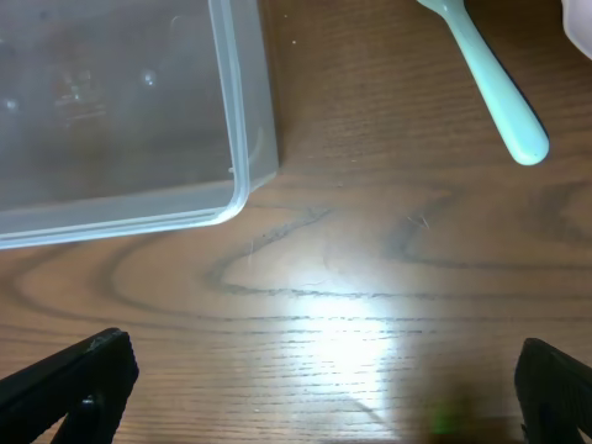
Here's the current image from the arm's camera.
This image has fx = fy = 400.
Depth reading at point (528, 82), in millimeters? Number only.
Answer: 229
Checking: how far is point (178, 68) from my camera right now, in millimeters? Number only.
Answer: 278
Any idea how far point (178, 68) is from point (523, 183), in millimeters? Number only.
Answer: 240
